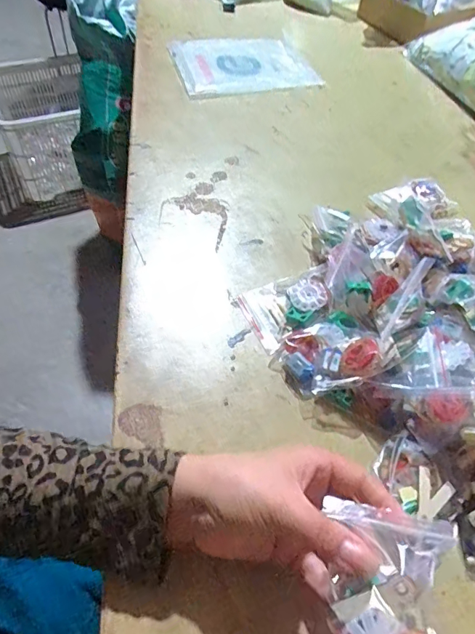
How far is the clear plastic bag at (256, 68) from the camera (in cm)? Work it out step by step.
Endpoints: (169, 46), (324, 85)
Real size ≈ 29.8 cm
Size in the image = √((324 - 169)² + (85 - 46)²) = 160 px
Focal length ≈ 430 px
Distance from the camera = focal length × real size / size in the image = 430 × 29.8 / 160 = 80.1 cm
